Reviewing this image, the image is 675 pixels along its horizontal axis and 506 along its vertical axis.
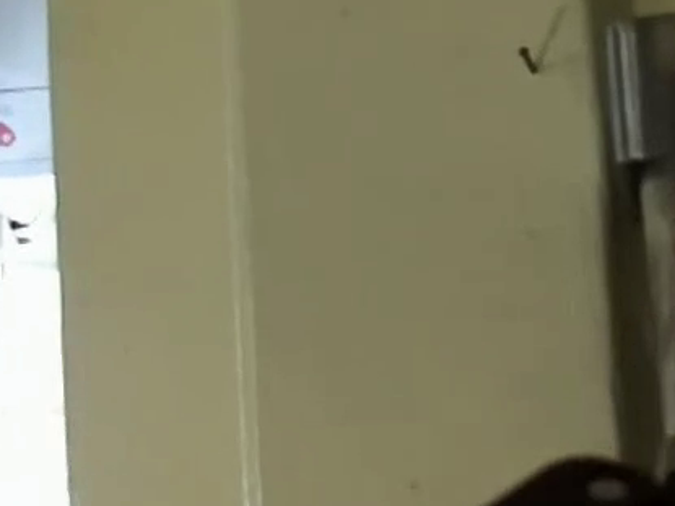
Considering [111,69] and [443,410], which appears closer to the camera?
[443,410]

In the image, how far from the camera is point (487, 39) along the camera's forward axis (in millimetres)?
281

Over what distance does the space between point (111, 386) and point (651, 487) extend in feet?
1.116

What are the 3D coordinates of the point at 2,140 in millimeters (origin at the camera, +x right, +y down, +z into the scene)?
(-864, -296, 3452)

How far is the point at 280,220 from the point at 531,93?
0.220ft

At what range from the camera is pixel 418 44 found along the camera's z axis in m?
0.286

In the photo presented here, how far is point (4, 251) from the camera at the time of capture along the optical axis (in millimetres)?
3598

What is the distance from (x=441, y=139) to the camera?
0.282m

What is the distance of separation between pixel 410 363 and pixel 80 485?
0.647ft

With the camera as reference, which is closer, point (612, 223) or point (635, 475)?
point (635, 475)

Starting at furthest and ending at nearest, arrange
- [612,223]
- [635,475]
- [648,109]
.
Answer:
[612,223] → [648,109] → [635,475]

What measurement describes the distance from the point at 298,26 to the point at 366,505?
115 mm

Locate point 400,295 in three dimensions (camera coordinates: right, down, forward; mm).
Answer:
(15, 10, 282)

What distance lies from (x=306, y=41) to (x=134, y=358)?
17.8 centimetres

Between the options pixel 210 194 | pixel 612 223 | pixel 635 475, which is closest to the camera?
pixel 635 475

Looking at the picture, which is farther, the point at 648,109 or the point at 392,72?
the point at 392,72

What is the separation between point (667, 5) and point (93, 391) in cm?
25.2

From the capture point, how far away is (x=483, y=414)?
0.273 m

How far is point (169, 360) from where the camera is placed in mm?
434

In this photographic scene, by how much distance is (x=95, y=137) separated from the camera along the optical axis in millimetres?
457

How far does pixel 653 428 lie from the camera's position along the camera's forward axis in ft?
0.874

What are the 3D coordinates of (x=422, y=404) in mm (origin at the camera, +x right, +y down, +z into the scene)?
(20, 35, 278)

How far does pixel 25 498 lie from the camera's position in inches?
137.33
